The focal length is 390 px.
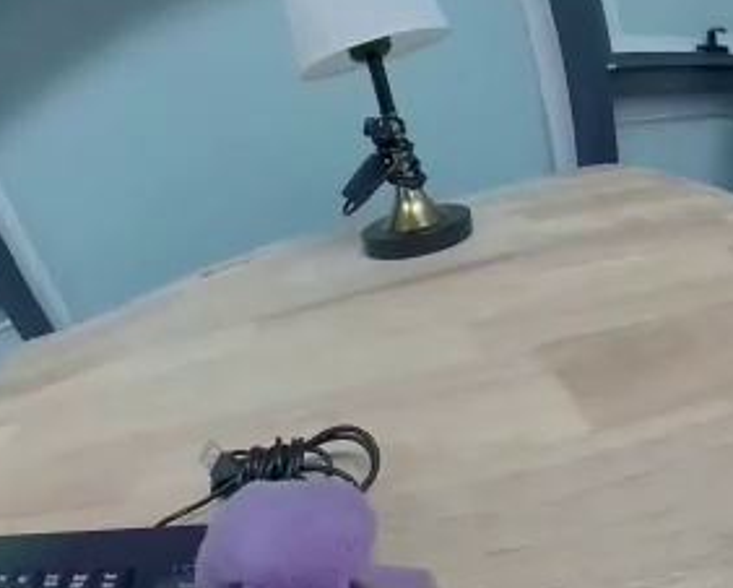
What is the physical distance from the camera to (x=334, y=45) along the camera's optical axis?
34.6 centimetres

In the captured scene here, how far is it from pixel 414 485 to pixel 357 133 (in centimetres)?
90.8

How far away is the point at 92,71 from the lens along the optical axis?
82.2 cm

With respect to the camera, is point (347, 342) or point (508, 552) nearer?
point (508, 552)

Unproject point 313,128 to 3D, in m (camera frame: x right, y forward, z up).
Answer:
(-0.116, 0.929, 0.394)

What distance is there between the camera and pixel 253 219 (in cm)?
99.5

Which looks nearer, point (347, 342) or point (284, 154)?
point (347, 342)

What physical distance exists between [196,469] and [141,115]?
3.242ft

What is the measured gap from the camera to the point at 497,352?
0.238 metres

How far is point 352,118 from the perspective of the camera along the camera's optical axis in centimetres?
92.7

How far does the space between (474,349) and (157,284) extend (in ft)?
3.401

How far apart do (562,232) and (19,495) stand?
21.75 inches

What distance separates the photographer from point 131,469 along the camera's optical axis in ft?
0.696

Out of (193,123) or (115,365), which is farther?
(193,123)

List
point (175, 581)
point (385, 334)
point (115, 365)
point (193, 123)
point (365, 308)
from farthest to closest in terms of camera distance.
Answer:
point (193, 123) > point (115, 365) > point (365, 308) > point (385, 334) > point (175, 581)

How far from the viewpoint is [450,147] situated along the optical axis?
0.966 metres

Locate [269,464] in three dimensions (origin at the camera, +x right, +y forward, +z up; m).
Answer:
(-0.043, 0.162, -0.076)

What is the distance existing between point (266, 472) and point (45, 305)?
1330 millimetres

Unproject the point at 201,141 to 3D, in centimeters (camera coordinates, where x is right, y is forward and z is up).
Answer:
(-38.8, 91.6, 38.8)

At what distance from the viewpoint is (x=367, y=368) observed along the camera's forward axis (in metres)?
0.256

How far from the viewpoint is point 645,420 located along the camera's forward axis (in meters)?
0.160

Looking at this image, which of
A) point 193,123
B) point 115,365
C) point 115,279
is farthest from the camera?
point 115,279

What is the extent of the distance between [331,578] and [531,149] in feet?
3.554
